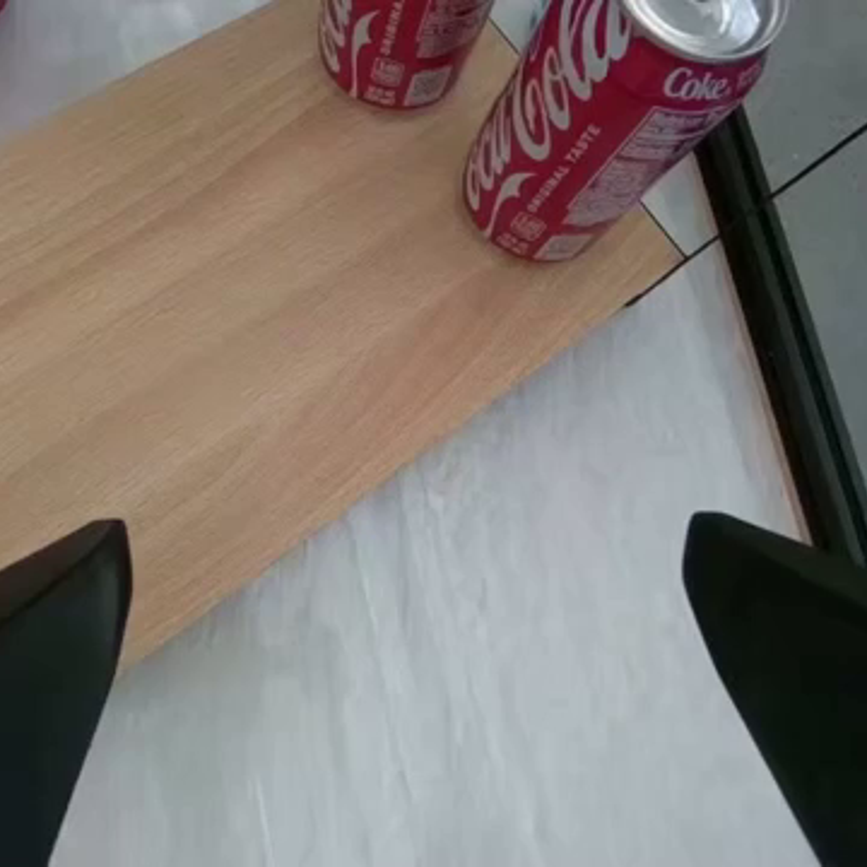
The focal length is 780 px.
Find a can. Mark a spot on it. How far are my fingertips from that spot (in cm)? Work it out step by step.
Where the fingertips would meet: at (404, 568), depth ≈ 10.9 cm
Can: at (393, 44), depth ≈ 29.6 cm
Ahead = object depth - fingertip depth = 29.6 - 10.9 = 18.7 cm
Right of the fingertips ≈ 1.4 cm
Down from the fingertips ≈ -16.8 cm
Distance = sqrt(ahead^2 + right^2 + down^2) = sqrt(18.7^2 + 1.4^2 + (-16.8)^2) = 25.2 cm
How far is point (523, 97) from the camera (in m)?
0.26
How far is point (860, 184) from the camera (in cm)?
148.8
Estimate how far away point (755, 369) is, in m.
0.39
